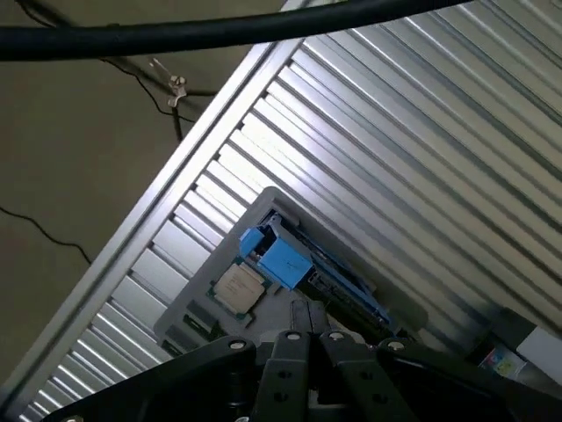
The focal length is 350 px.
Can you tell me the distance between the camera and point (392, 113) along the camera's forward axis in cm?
34.7

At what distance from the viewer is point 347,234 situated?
360 millimetres

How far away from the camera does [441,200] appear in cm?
35.2

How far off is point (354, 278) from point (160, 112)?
3.619 ft

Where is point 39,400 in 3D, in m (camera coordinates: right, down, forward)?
(-0.282, 0.217, 0.400)

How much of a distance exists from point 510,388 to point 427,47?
13.52 inches

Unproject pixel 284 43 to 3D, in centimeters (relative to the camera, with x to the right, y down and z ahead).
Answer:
(0.4, -17.4, 34.9)

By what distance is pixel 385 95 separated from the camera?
0.345 m

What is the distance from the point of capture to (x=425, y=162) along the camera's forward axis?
34.9 centimetres

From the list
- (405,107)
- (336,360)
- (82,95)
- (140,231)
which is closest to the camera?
(336,360)

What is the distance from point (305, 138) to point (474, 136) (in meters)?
0.170

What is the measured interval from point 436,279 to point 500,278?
0.065 m

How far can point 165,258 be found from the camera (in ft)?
1.240

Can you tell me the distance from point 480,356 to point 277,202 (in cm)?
25.6

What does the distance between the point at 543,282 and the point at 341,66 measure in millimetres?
304

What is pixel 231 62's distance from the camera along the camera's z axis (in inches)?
47.05

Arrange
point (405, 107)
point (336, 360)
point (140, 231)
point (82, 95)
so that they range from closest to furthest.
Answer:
point (336, 360), point (405, 107), point (140, 231), point (82, 95)

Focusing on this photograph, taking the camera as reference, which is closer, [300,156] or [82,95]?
[300,156]

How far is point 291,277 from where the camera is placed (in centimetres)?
20.1

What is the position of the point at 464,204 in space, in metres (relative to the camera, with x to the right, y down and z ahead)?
(0.188, -0.011, 0.350)

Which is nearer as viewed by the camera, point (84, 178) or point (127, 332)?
point (127, 332)

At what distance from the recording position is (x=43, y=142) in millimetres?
1265

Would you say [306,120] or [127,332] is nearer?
[306,120]
